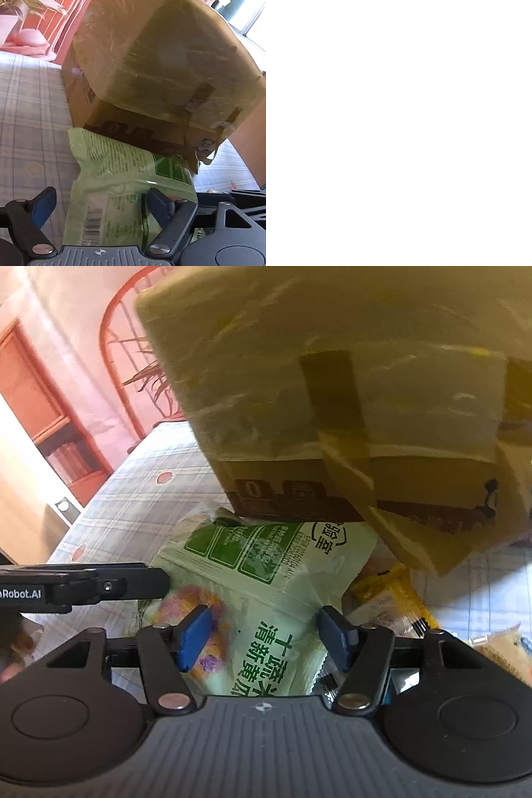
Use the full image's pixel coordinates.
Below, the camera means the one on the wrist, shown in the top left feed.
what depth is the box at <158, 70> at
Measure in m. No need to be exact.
Depth: 0.19 m.
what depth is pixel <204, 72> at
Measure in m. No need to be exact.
Depth: 0.21 m.
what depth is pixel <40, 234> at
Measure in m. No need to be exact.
Depth: 0.06 m.
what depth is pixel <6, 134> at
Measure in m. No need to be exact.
Depth: 0.19 m.
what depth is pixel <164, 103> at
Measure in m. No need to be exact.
Depth: 0.23 m.
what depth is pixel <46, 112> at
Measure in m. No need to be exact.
Depth: 0.25 m.
